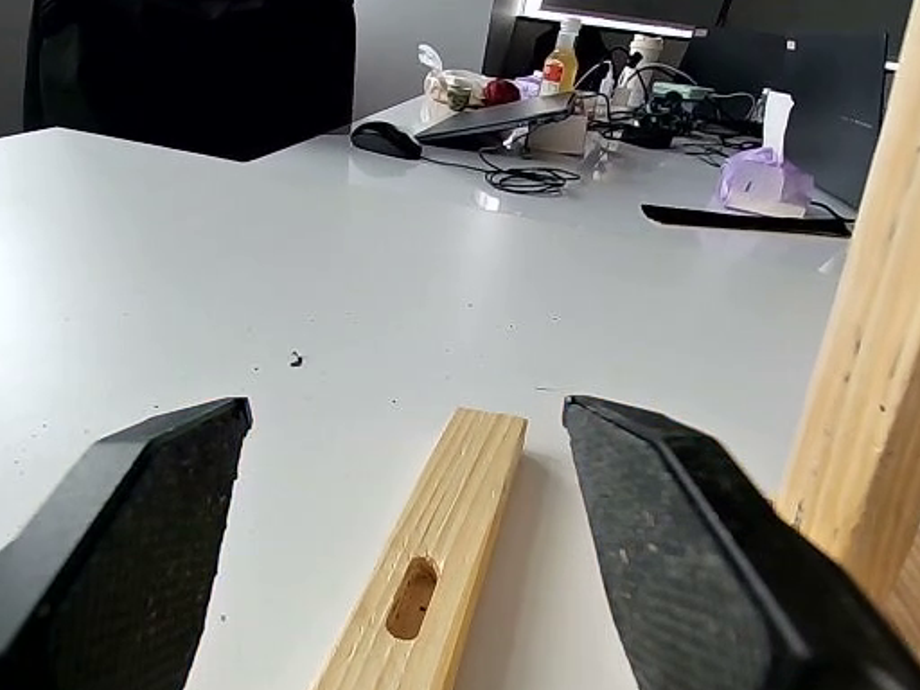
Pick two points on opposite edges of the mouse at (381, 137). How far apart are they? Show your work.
True size ≈ 10.1 cm
Edges: (353, 131), (421, 147)
Apparent size = sqrt((421 - 353)^2 + (147 - 131)^2) = 70 px
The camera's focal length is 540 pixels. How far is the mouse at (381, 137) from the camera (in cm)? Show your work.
Depth = focal length * true size / apparent size = 540 * 10.1 / 70 = 77.9 cm
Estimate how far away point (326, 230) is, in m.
0.482
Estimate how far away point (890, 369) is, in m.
0.136
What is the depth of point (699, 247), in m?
0.567
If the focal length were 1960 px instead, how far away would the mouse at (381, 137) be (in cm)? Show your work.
Depth = focal length * true size / apparent size = 1960 * 10.1 / 70 = 282.8 cm
